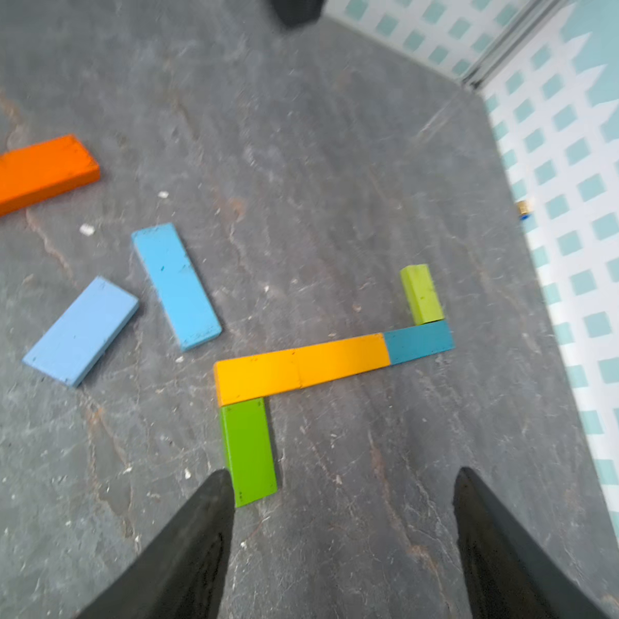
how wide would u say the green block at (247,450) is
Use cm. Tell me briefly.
The green block at (247,450) is roughly 3.1 cm across.
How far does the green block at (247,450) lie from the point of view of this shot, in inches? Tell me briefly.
In camera coordinates, the green block at (247,450) has a depth of 9.4 in.
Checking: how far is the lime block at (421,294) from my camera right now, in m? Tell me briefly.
Looking through the camera, the lime block at (421,294) is about 0.373 m away.
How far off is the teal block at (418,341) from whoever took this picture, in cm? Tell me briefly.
Seen from the camera, the teal block at (418,341) lies at a depth of 34.8 cm.
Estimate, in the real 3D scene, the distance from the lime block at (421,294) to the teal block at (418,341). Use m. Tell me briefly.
The lime block at (421,294) and the teal block at (418,341) are 0.051 m apart.
